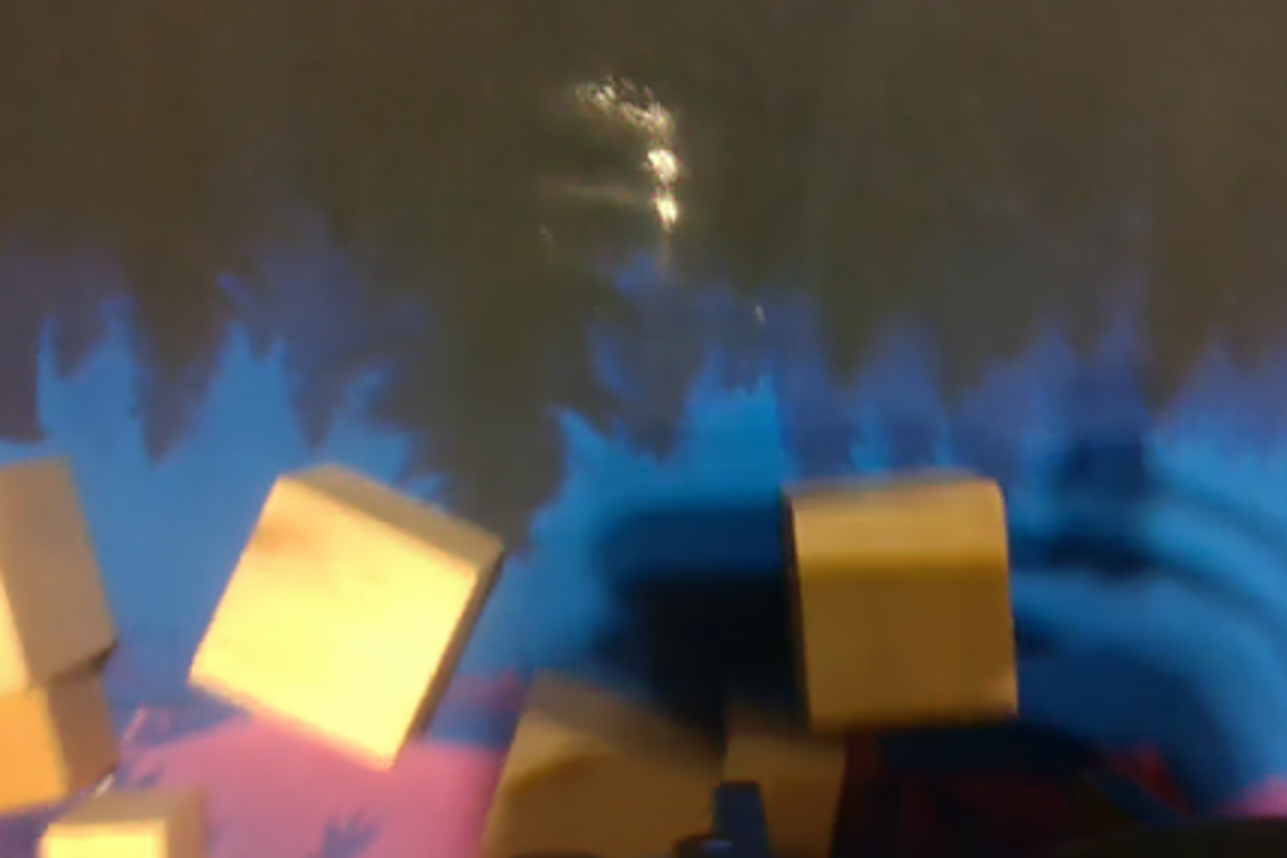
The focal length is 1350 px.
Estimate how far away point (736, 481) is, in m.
0.357
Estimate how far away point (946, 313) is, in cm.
35.4
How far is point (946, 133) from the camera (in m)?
0.350
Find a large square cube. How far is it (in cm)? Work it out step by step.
Pixel: (901, 571)
Edges: (894, 481), (912, 723)
Size in the image = sqrt((912 - 894)^2 + (723 - 481)^2) = 243 px
Real size: about 5.7 cm
Depth = focal length * real size / size in the image = 1350 * 5.7 / 243 = 31.7 cm
